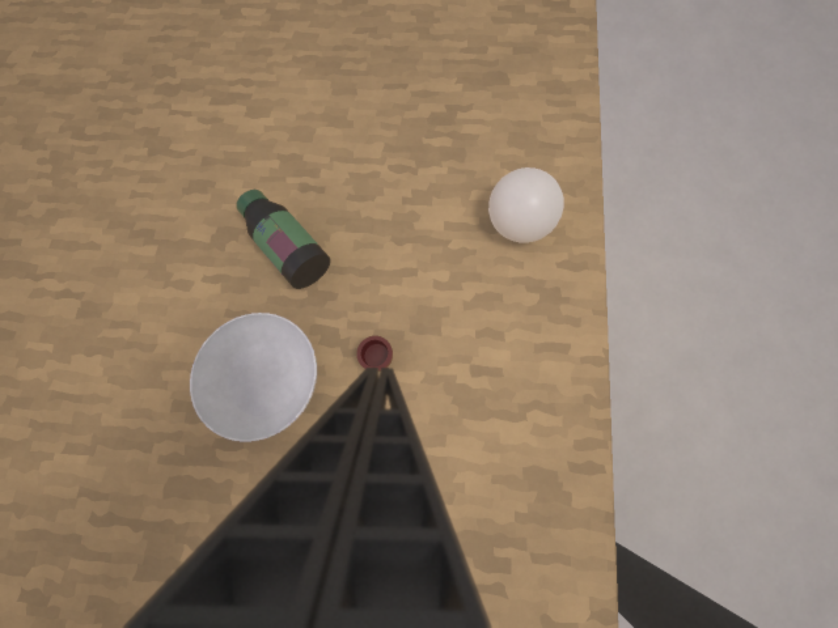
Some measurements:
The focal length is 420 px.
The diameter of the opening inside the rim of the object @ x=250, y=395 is 10.7 centimeters.
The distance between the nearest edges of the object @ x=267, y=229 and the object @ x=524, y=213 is 15.5 centimeters.
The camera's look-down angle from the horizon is 73 degrees.
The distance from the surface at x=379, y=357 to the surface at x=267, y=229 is 15.5 centimeters.
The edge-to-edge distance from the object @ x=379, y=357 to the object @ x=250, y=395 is 3.5 centimeters.
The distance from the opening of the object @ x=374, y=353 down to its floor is 1.3 centimeters.
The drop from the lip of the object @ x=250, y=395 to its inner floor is 2.4 centimeters.
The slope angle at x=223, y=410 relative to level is 36 degrees.
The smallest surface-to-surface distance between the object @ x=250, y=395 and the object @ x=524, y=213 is 19.7 centimeters.
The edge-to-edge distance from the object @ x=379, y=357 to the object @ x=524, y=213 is 14.3 centimeters.
